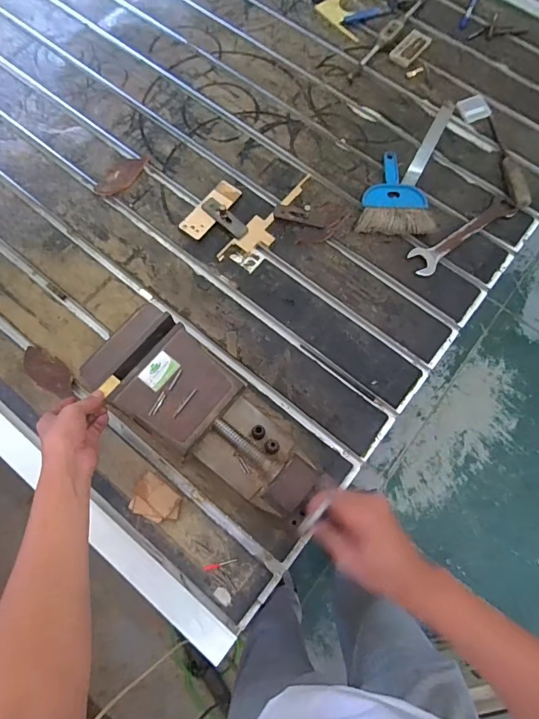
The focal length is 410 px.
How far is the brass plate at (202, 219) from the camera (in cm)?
76.9
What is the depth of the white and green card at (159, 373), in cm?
57.7
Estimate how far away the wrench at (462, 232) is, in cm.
76.9
